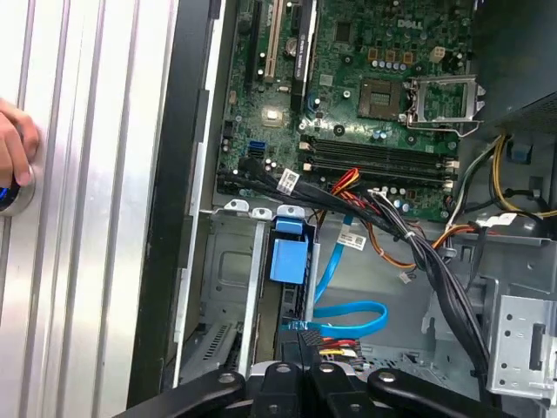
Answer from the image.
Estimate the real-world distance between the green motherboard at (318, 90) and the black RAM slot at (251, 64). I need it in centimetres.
Going straight from the green motherboard at (318, 90) to the black RAM slot at (251, 64) covers 7.5 centimeters.
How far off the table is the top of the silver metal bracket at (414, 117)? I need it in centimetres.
The top of the silver metal bracket at (414, 117) is 3.9 centimeters above the table.
